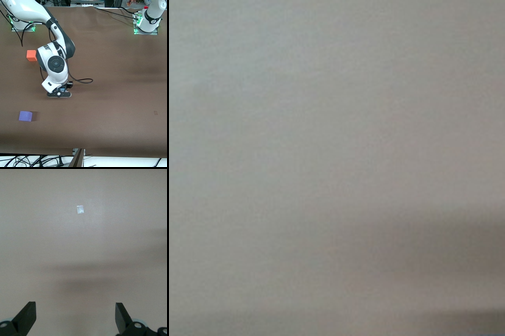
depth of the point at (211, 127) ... 296mm
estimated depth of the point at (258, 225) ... 295mm
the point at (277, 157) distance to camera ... 293mm
